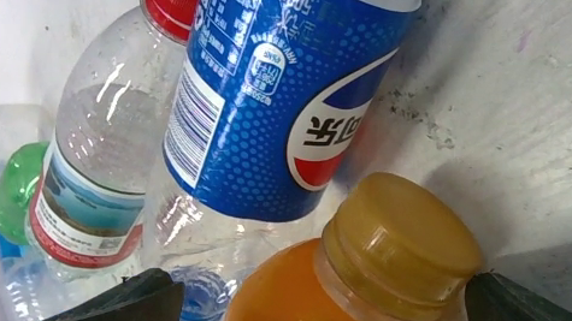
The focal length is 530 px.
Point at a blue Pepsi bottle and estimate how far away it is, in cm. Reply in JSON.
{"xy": [284, 85], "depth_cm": 13.4}
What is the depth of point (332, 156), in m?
0.159
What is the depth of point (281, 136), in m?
0.144
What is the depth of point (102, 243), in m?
0.275
